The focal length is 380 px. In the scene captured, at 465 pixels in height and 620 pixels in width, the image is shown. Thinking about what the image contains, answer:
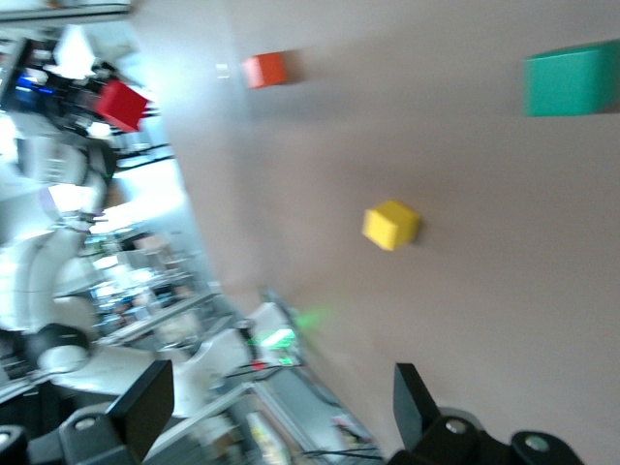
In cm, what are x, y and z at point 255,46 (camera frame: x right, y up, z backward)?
(-11.0, 36.0, -71.7)

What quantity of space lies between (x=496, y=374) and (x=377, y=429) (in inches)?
19.69

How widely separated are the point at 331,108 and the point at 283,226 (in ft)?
1.239

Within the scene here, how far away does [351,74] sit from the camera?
1.777 ft

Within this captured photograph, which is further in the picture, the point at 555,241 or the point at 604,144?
the point at 555,241

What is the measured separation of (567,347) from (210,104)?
3.047ft

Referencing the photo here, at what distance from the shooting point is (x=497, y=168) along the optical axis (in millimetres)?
417

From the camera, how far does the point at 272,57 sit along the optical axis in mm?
659

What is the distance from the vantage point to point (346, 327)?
0.852 m

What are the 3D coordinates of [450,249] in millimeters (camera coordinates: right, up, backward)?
(191, -21, -515)

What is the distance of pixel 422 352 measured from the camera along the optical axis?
0.656 meters

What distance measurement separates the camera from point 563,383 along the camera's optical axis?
0.453 meters

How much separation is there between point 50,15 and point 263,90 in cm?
92.3

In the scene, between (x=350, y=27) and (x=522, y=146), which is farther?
(x=350, y=27)

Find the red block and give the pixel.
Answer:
[122, 105]

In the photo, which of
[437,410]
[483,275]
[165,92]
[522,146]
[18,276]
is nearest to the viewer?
[437,410]

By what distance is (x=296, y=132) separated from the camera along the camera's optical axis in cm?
71.2

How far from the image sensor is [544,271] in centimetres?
41.8
